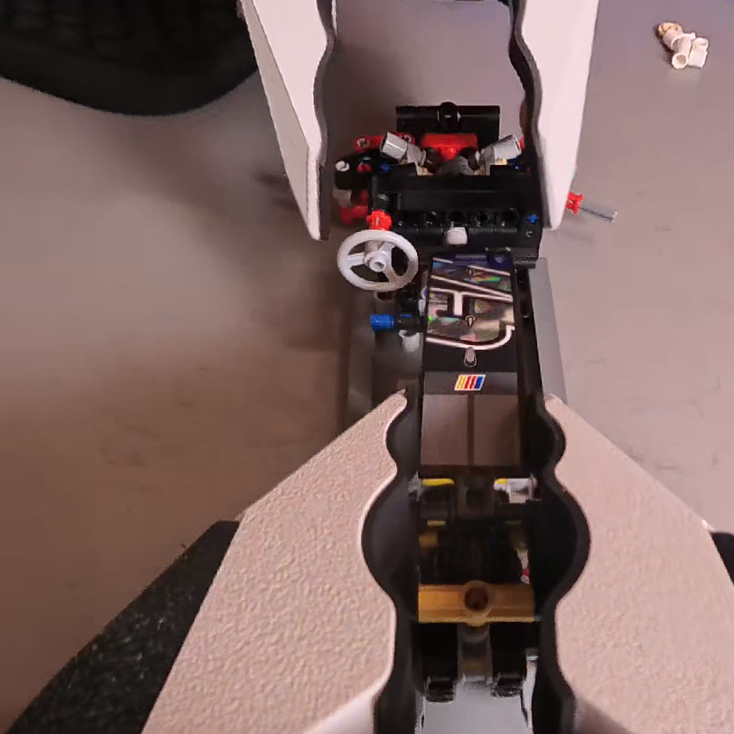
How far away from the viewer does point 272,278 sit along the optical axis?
0.27 metres

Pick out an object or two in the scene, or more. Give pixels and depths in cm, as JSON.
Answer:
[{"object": "car", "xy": [464, 322], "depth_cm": 15.9}]

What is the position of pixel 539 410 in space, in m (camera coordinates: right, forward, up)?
(0.034, 0.120, -0.009)

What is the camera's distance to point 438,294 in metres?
0.17

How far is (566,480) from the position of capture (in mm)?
98

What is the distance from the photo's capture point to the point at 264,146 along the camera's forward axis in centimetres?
31.8

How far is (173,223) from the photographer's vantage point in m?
0.29

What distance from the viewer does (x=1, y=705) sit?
7.11 inches

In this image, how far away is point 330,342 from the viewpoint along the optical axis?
9.65 inches

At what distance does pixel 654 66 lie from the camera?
335mm

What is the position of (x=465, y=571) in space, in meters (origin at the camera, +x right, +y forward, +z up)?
(0.022, 0.130, -0.044)
